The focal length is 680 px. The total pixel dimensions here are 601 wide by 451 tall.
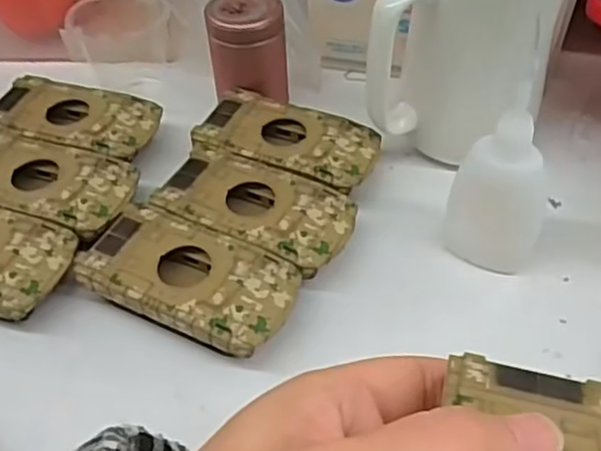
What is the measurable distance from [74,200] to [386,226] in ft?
0.511

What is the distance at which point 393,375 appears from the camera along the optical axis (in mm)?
201

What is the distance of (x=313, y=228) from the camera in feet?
1.065

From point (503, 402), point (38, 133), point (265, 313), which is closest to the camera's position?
point (503, 402)

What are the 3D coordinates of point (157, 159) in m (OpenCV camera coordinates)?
(-0.084, -0.038, 0.399)

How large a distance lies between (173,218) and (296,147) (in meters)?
0.078

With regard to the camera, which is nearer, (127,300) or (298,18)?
(127,300)

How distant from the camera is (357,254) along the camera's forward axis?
334 millimetres

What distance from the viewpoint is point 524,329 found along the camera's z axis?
0.311 metres

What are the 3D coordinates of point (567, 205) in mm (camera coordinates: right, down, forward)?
(141, -10, 361)

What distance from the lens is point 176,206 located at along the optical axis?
0.334m

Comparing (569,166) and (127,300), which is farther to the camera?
(569,166)

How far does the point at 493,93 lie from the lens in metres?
0.337

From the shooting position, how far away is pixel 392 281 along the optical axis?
1.077 ft

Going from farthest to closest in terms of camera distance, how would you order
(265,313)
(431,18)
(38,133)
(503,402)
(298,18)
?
1. (298,18)
2. (38,133)
3. (431,18)
4. (265,313)
5. (503,402)

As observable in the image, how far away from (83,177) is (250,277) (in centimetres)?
11.1

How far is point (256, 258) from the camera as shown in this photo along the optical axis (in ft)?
1.024

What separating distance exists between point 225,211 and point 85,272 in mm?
71

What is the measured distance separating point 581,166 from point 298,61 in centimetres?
17.8

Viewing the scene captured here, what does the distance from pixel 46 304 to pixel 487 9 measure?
247 millimetres

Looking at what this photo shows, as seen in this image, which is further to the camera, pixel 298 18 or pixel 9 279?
pixel 298 18

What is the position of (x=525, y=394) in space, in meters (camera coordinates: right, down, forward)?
(0.062, 0.047, 0.189)

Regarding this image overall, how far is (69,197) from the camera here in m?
0.341
